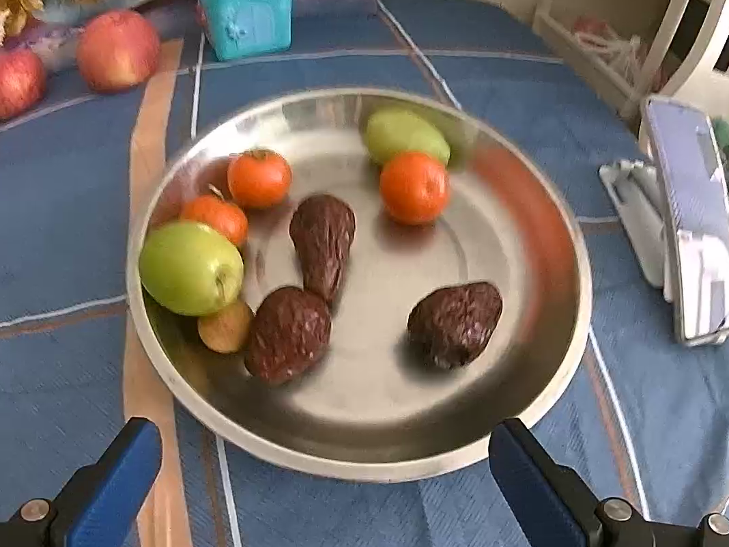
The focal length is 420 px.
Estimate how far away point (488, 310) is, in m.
0.180
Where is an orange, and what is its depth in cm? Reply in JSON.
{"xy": [413, 179], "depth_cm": 20.5}
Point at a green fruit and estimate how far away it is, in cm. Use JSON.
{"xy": [189, 265], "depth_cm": 15.5}
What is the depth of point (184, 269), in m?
0.155
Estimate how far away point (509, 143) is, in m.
0.221
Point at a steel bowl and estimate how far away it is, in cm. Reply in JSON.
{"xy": [371, 414], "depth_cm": 17.9}
